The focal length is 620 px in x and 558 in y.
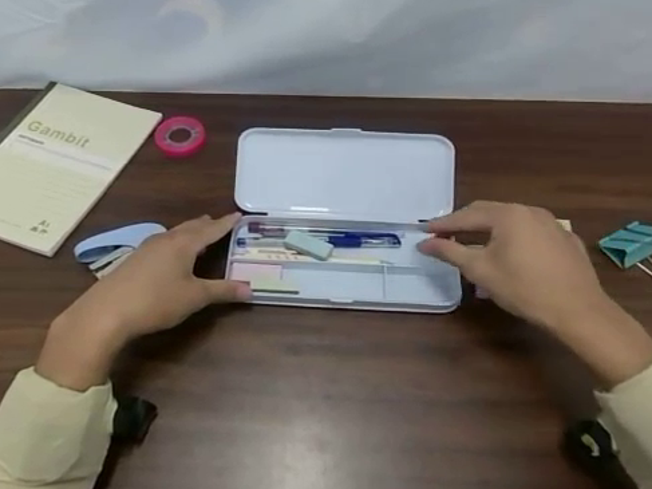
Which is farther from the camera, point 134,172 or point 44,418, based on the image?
point 134,172

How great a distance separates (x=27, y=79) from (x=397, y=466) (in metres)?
0.567

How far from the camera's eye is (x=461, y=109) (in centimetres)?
70.9

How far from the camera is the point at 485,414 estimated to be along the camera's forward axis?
506 mm

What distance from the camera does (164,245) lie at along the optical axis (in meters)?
0.473

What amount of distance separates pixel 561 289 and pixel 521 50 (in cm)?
32.2

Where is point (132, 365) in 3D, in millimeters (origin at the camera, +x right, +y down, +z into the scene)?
(-159, 109, 518)

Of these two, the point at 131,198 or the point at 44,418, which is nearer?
the point at 44,418

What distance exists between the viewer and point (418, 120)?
0.692 metres

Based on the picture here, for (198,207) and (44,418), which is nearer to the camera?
(44,418)

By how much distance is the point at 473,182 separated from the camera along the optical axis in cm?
61.4

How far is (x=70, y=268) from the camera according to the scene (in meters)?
0.551

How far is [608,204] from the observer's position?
0.602 metres

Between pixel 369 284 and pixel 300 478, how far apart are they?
0.173m

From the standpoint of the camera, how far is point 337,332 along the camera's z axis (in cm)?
54.6

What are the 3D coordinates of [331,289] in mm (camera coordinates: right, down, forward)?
(4, 41, 542)

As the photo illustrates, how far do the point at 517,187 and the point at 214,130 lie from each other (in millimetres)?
321

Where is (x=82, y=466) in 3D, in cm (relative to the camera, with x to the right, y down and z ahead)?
(-15.4, 15.4, 40.6)

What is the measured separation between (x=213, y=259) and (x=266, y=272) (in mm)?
50

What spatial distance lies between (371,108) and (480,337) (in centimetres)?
31.8

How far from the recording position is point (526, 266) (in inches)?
17.61
